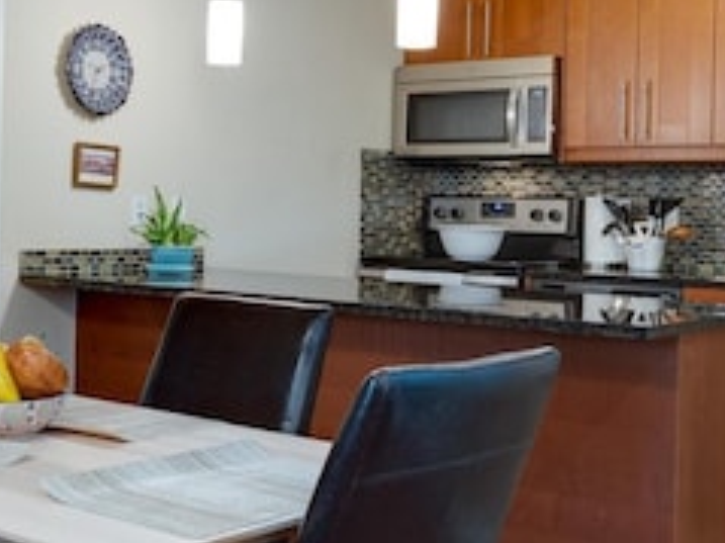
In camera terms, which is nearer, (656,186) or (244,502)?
(244,502)

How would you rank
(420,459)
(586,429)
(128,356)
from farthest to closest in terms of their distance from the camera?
(128,356)
(586,429)
(420,459)

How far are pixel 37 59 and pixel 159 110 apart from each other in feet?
1.93

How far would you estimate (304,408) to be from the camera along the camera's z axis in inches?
87.2

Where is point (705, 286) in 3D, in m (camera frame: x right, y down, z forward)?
(1.18, 0.04, 4.48)

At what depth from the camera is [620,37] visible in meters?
4.91

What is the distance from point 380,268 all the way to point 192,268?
1489mm

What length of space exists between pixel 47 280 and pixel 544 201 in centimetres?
240

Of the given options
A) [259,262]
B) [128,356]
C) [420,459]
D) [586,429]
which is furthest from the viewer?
[259,262]

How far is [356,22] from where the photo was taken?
5.20 meters

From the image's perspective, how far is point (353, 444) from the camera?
1.29 m

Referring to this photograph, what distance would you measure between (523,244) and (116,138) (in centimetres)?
205

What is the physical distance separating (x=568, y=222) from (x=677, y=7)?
984mm

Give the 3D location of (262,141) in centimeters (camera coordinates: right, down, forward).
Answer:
(-39, -50, 466)

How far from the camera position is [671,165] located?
5.14 meters

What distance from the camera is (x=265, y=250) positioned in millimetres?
4739

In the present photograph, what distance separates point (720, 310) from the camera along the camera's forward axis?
305 cm

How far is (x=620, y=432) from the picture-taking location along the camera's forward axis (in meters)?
2.84

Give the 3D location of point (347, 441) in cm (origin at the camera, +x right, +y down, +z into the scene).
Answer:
(-2, 17, 129)

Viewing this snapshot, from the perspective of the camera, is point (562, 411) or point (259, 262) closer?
point (562, 411)

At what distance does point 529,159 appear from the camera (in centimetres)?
543

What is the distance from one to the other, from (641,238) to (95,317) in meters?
2.23
